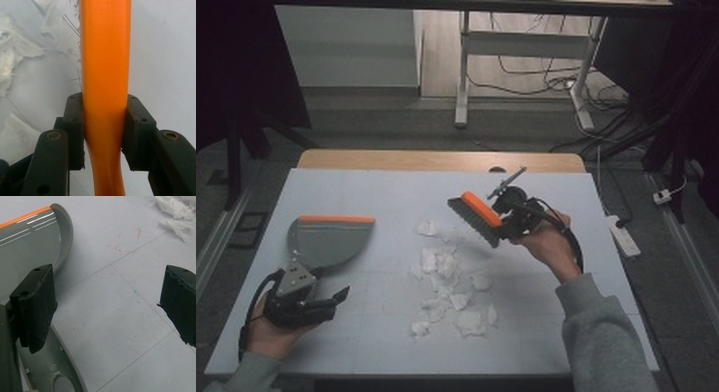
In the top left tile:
### Give the depth of the surface at (x=28, y=103) relative to the camera.
18.4 centimeters

### Checking: how far is the hand brush at (x=104, y=82) from my camera right now?
8.4 centimeters

### how far away is the surface at (x=59, y=31) from the camera in this shot
20.0 centimeters

### farther from camera: the surface at (x=166, y=17) than the surface at (x=167, y=147)? (yes/no)
yes

### Next, the distance between the hand brush at (x=104, y=82) and the surface at (x=28, y=103).
12.7 centimeters

### At what distance from the camera does the surface at (x=185, y=124) appear?
20.6 centimeters

### Give the depth of the surface at (x=155, y=50) relative to the camera.
21.4 centimeters

